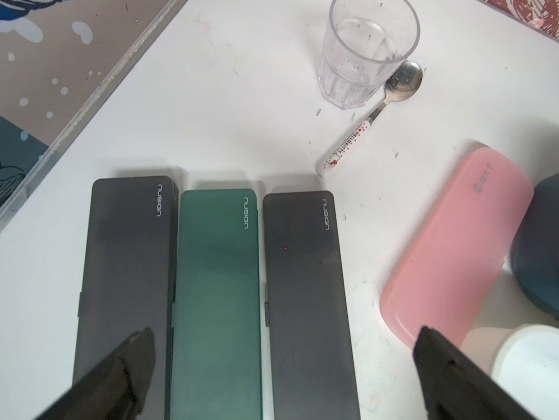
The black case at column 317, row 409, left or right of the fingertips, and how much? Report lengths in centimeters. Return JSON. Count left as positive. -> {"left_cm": -2.5}
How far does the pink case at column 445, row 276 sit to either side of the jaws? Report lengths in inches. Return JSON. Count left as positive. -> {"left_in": -6.1}
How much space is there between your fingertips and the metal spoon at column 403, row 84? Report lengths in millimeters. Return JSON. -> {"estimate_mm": 305}
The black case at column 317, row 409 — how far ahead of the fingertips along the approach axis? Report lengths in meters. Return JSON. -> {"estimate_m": 0.060}
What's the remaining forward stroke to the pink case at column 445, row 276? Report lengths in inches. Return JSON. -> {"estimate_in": 5.6}
